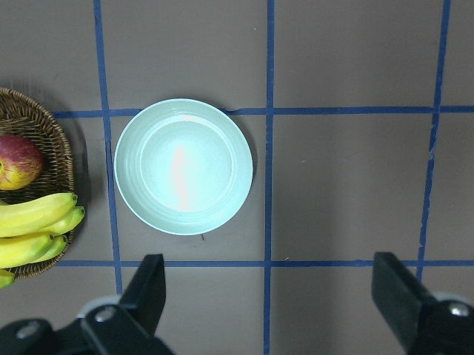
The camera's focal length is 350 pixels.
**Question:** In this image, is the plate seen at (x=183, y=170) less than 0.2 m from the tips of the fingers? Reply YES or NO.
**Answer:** NO

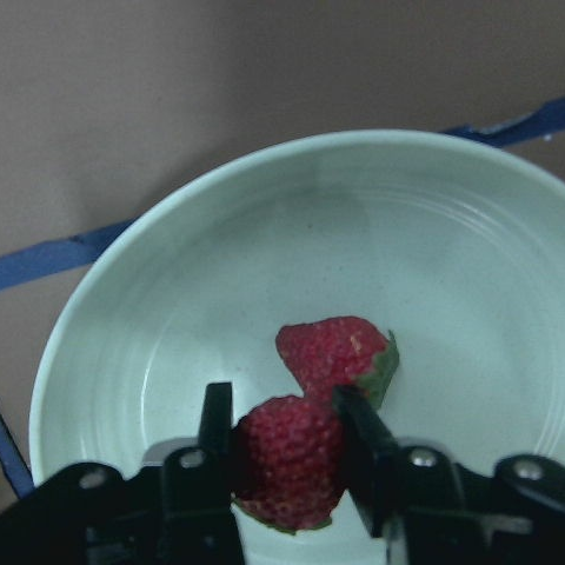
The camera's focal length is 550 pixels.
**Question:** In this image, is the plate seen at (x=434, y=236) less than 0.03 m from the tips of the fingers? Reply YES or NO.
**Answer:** NO

